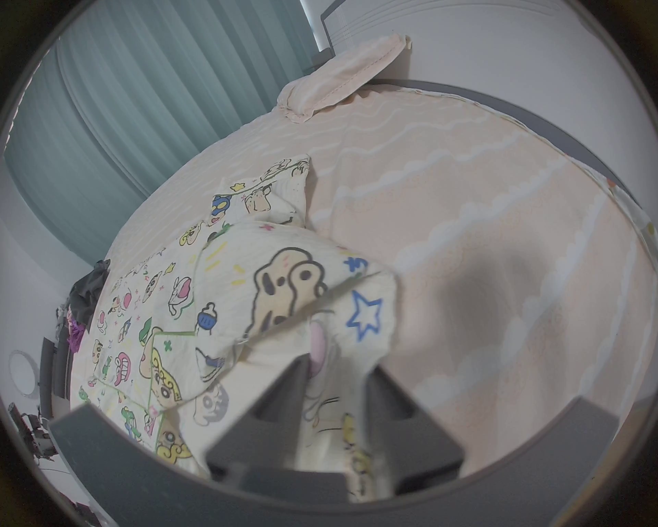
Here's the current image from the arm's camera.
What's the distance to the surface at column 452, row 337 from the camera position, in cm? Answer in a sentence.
The surface at column 452, row 337 lies at roughly 7.4 cm from the camera.

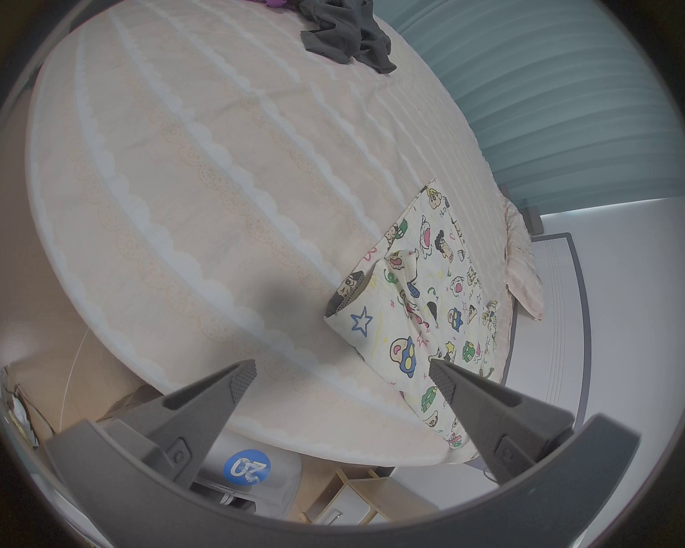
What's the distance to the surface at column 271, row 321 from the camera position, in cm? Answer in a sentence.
The surface at column 271, row 321 lies at roughly 13.6 cm from the camera.

